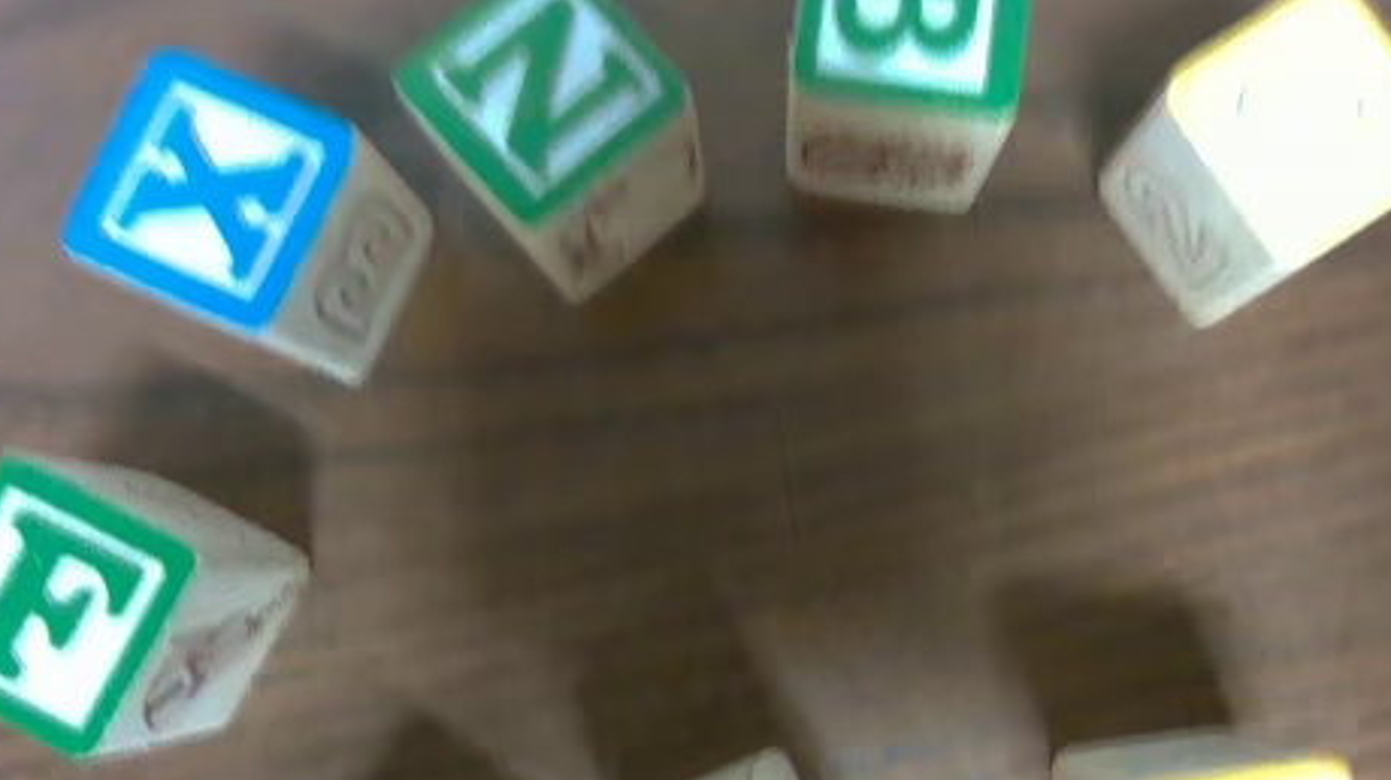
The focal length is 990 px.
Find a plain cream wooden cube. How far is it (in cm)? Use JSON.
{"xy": [1292, 137], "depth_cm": 12.8}
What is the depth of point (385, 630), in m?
0.152
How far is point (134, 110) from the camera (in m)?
0.128
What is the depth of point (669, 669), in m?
0.151
